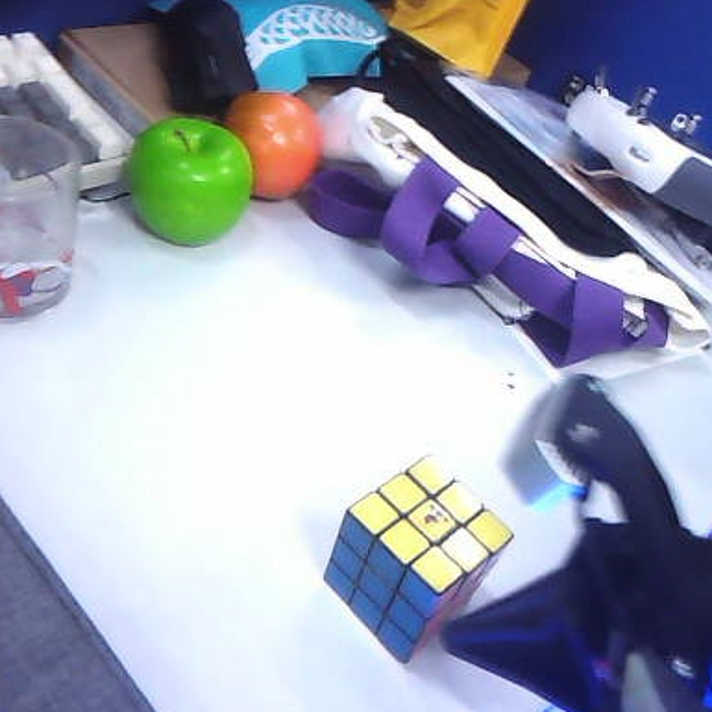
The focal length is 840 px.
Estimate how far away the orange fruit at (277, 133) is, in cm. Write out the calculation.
Actual size ~ 7.3 cm
Opposite edges: (260, 91), (299, 189)
Size in the image = sqrt((299 - 260)**2 + (189 - 91)**2) = 105 px
Depth = focal length * actual size / size in the image = 840 * 7.3 / 105 = 58.4 cm
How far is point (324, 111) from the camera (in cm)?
63.3
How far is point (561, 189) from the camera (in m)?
0.64
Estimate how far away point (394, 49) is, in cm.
68.7
